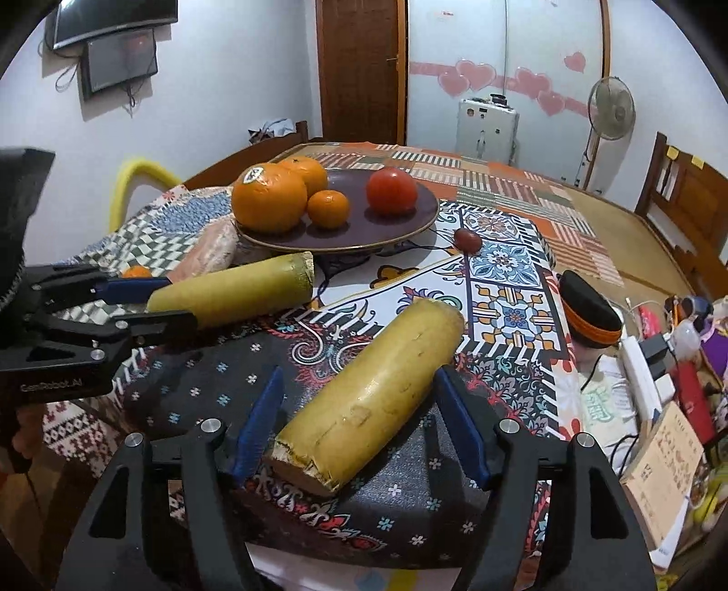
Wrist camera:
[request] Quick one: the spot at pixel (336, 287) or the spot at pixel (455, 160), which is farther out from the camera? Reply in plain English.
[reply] That's the spot at pixel (455, 160).
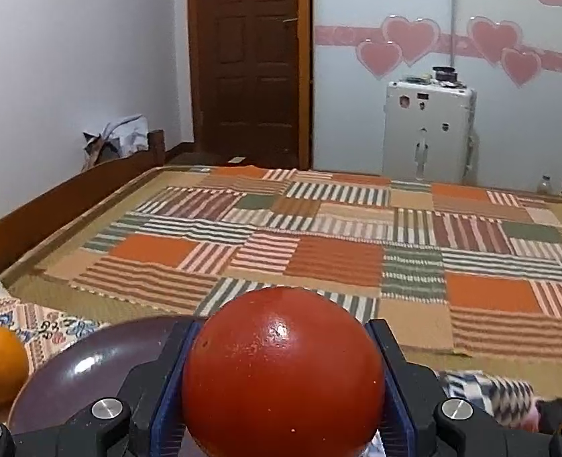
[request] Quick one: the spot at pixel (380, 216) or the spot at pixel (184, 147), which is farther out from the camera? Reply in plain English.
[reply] That's the spot at pixel (184, 147).
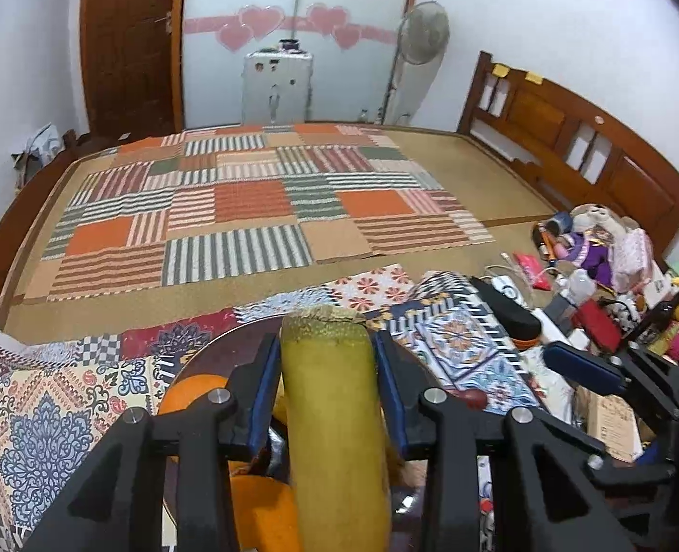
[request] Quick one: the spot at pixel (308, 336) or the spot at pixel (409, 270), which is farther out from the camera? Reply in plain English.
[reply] That's the spot at pixel (409, 270).
